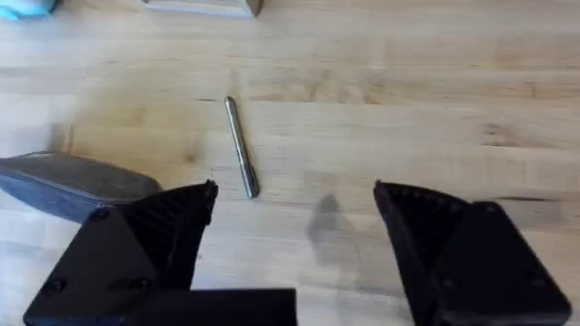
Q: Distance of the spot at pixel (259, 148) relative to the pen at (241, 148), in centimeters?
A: 2.3 centimetres.
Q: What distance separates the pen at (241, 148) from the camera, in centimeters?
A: 46.8 centimetres.
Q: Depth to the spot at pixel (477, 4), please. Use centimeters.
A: 43.3 centimetres.
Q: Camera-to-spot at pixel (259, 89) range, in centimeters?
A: 48.1 centimetres.
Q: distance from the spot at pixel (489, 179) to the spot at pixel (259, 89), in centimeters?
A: 30.2 centimetres.
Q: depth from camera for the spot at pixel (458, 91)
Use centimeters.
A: 42.1 centimetres.
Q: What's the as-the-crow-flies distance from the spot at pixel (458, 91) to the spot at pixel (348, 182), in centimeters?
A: 17.1 centimetres.
